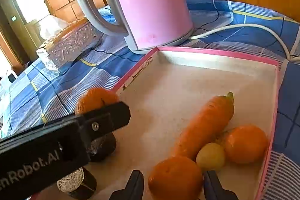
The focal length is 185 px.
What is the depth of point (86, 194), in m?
0.158
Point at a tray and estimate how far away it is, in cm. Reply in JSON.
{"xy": [216, 54], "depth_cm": 22.9}
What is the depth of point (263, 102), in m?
0.191
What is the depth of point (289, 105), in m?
0.188
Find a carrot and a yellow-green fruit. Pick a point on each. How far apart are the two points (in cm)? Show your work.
Carrot: pixel (204, 123), depth ≈ 16.3 cm
Yellow-green fruit: pixel (210, 156), depth ≈ 14.7 cm
Gap across the image ≈ 2.7 cm
Depth gap = 16.3 - 14.7 = 1.6 cm
Straight-line distance = √(gap across the image² + depth gap²) = √(2.7² + 1.6²) = 3.1 cm
